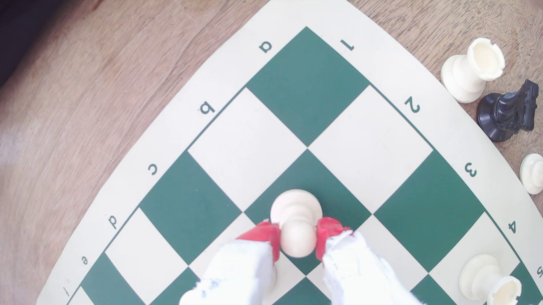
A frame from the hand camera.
the dark green square at (332, 187) z distance from camera (centimetres):
13.8
the spot at (500, 55) z distance from camera (centimetres):
9.7
distance from camera to the spot at (376, 85) (centimetres):
13.6
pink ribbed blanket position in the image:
Not in the image
